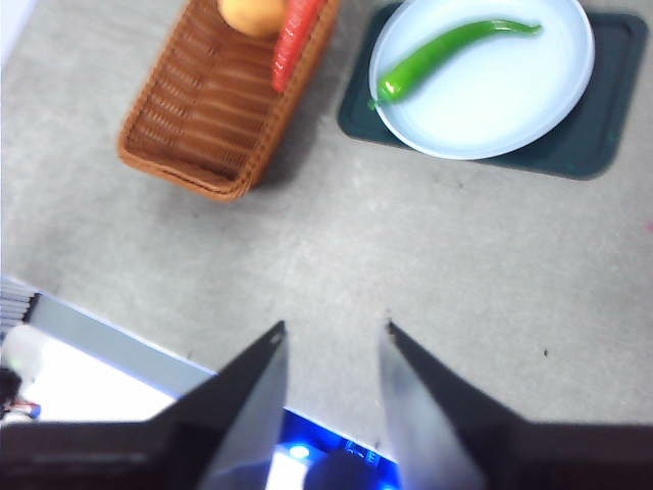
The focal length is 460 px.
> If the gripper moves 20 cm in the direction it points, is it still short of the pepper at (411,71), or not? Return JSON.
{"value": true}
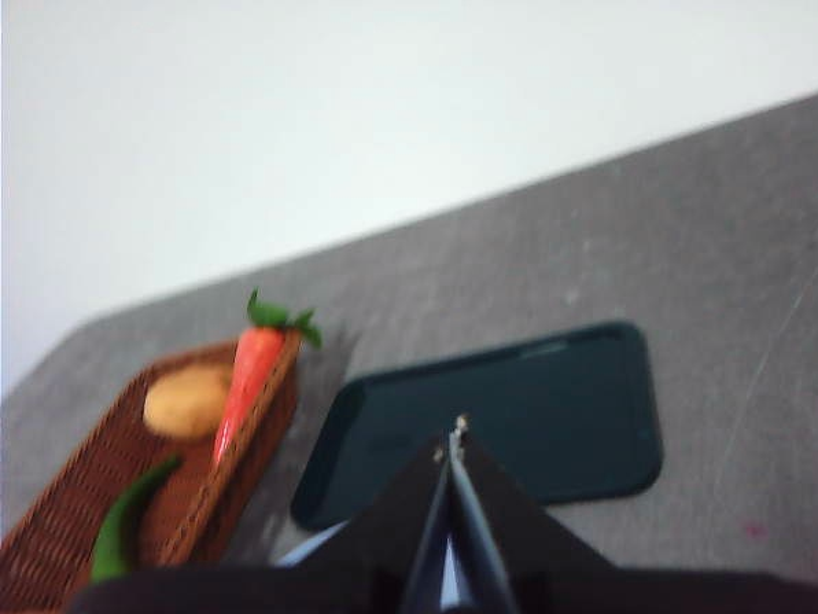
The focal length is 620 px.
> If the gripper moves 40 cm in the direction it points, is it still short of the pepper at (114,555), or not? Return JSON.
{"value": false}
